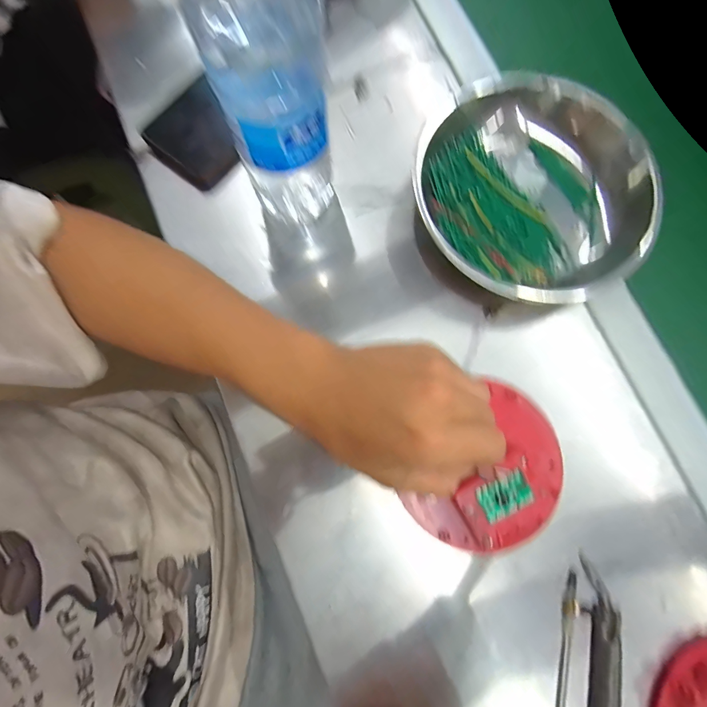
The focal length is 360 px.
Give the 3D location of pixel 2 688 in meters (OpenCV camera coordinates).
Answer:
(-0.147, 0.141, 0.151)

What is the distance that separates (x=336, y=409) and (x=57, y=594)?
0.586ft

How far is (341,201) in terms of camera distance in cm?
30.5

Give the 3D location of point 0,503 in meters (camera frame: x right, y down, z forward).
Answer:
(-0.185, 0.078, 0.188)

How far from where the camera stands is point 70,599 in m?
0.197

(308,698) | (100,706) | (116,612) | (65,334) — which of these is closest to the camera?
(100,706)

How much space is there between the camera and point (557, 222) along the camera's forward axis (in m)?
0.306

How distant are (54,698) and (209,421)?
234 mm

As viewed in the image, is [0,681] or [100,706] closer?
[0,681]

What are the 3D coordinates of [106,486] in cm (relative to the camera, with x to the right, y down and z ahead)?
(-19.4, 10.5, 28.2)

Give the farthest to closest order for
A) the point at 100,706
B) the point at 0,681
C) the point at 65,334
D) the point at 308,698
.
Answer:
the point at 308,698 > the point at 65,334 > the point at 100,706 > the point at 0,681

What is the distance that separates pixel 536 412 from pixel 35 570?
1.052 ft

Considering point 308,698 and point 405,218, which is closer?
point 405,218

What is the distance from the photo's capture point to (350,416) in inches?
8.04

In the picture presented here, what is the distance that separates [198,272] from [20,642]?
0.705ft

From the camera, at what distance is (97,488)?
27.6cm

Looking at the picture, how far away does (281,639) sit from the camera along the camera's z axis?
0.362 m

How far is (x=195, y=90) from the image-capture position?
31.1 cm

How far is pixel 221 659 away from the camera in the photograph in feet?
1.085

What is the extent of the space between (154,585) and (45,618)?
12.2 centimetres

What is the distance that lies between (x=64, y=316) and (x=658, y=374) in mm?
441

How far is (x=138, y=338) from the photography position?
0.809ft

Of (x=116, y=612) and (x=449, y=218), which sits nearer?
(x=116, y=612)
